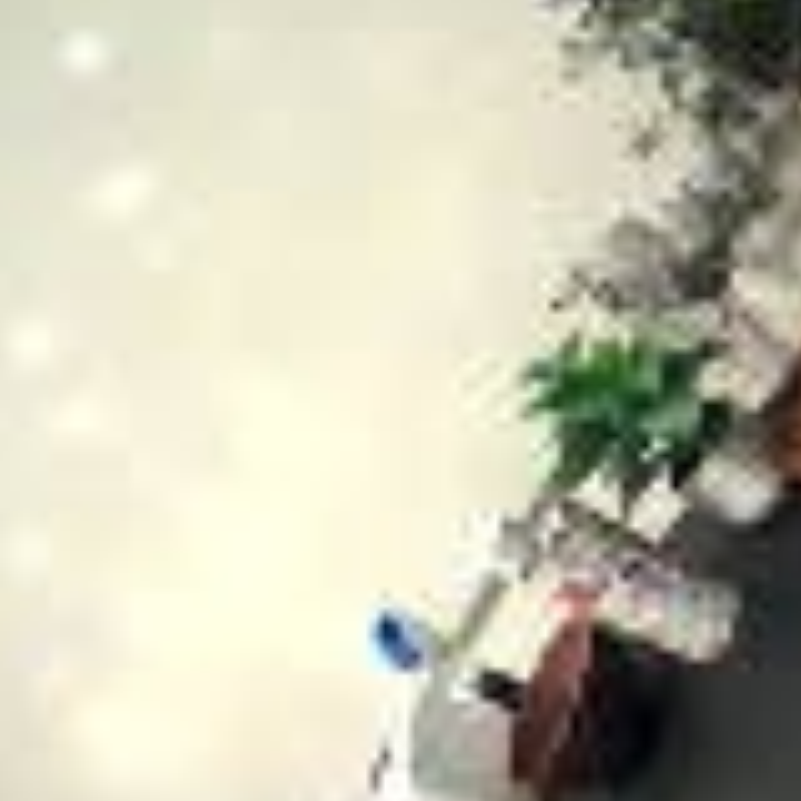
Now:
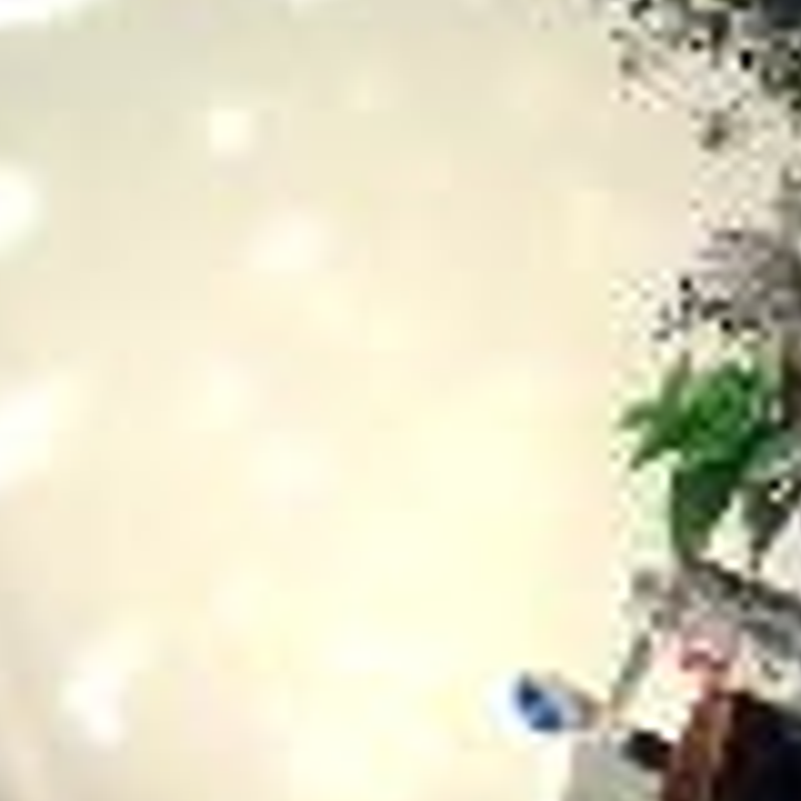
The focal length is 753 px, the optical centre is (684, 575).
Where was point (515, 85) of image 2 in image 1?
[451, 63]
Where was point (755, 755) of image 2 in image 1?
[609, 686]
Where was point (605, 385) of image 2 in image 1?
[504, 350]
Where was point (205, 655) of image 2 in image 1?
[35, 593]
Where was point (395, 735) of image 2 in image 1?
[227, 684]
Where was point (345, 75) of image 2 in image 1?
[290, 24]
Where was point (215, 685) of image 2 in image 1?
[41, 626]
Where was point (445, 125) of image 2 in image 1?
[377, 88]
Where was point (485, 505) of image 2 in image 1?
[353, 453]
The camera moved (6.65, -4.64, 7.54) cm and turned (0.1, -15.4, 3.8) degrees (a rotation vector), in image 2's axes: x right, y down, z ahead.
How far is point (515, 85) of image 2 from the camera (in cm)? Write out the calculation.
In image 1: (451, 63)
Lens distortion: too large to triangulate
Estimated depth ~ 58.9 cm
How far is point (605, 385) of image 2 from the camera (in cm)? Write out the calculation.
In image 1: (504, 350)
Lens distortion: too large to triangulate
Estimated depth ~ 76.2 cm
